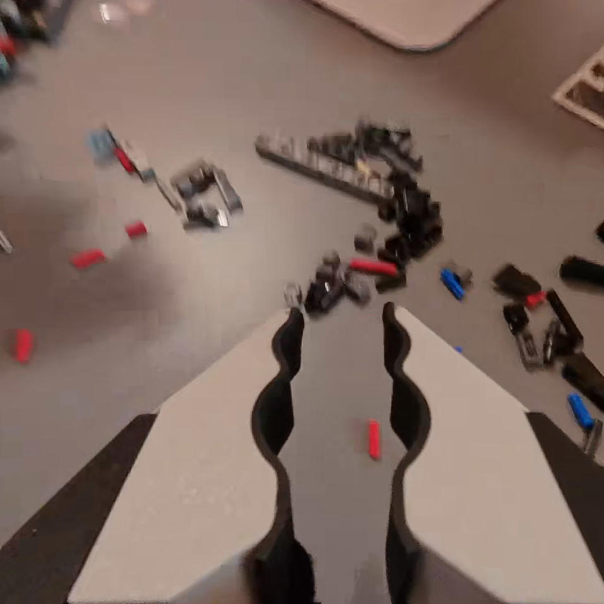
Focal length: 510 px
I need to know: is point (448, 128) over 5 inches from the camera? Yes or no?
yes

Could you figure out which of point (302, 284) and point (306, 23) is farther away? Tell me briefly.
Point (306, 23) is deeper.

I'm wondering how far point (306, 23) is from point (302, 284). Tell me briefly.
That's roughly 8.0 inches.

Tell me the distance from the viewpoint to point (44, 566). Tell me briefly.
Point (44, 566) sits about 2.6 inches away.

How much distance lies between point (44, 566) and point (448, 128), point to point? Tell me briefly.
That's roughly 12.2 inches.

